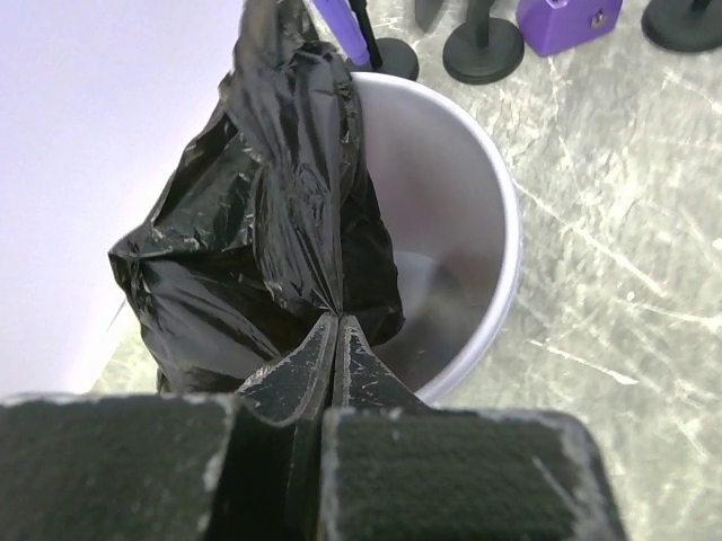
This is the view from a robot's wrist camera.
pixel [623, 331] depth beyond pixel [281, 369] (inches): 14.0
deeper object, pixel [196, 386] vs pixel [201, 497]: pixel [196, 386]
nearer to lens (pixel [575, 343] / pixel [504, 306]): pixel [504, 306]
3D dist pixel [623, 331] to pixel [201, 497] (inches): 20.1
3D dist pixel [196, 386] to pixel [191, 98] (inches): 20.6
